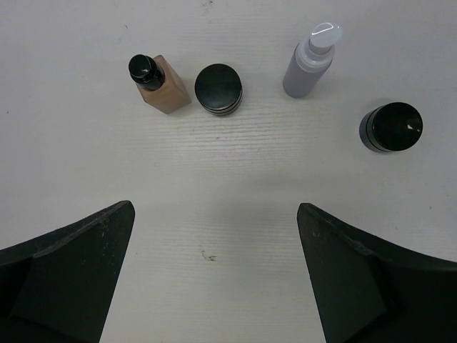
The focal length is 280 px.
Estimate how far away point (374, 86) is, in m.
0.280
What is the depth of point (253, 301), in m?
0.300
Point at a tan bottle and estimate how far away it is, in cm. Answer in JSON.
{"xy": [161, 84], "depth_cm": 22.8}
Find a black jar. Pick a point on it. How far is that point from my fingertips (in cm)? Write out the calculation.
Where the fingertips would meet: at (215, 208), depth ≈ 14.9 cm
Black jar: at (390, 127), depth ≈ 25.0 cm
Forward = object depth - fingertip depth = 25.0 - 14.9 = 10.1 cm
Right of the fingertips ≈ 15.4 cm
Down from the fingertips ≈ -6.1 cm
Distance = sqrt(forward^2 + right^2 + down^2) = sqrt(10.1^2 + 15.4^2 + (-6.1)^2) = 19.4 cm
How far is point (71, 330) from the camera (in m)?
0.091
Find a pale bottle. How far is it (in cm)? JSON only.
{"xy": [310, 64], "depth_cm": 20.5}
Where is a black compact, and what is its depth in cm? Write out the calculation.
Location: (218, 88)
Edge pixels: (194, 89), (242, 89)
Apparent size = 242 - 194 = 48 px
Actual size ≈ 4.5 cm
Distance from the camera = focal length * actual size / apparent size = 280 * 4.5 / 48 = 26.2 cm
